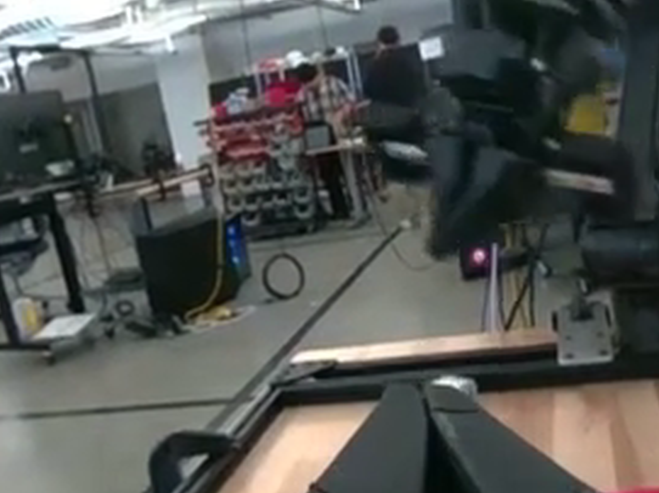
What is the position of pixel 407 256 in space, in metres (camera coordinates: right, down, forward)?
(0.485, 0.064, 4.874)

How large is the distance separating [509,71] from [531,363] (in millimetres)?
357

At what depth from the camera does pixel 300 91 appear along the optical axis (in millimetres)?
5318

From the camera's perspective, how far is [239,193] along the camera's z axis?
539.7 centimetres

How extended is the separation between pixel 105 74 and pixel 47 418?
9.282 feet

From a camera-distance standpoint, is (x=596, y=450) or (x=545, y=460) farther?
(x=596, y=450)

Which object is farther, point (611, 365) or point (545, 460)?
point (611, 365)

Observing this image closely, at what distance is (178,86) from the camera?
5422 mm

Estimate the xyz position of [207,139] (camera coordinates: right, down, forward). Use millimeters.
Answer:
(-808, -710, 5329)

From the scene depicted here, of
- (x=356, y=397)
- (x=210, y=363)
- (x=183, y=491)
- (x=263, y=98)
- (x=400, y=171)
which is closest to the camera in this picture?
(x=400, y=171)

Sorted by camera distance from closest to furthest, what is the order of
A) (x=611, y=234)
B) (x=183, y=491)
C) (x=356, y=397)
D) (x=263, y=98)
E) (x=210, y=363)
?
(x=183, y=491)
(x=611, y=234)
(x=356, y=397)
(x=210, y=363)
(x=263, y=98)

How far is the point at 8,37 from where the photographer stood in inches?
211.72

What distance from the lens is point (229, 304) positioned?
4.637 meters

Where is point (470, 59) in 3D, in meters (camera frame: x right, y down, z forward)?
(0.089, -0.117, 0.497)

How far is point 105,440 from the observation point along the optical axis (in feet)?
9.841

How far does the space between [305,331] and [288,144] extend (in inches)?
73.07

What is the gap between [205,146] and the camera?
5.413 m

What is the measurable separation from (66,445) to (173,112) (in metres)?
2.945

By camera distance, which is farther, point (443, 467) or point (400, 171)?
point (400, 171)

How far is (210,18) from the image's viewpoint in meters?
5.358

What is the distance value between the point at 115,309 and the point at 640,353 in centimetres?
404.9

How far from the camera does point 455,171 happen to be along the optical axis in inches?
19.86

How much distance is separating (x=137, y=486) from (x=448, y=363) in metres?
2.053
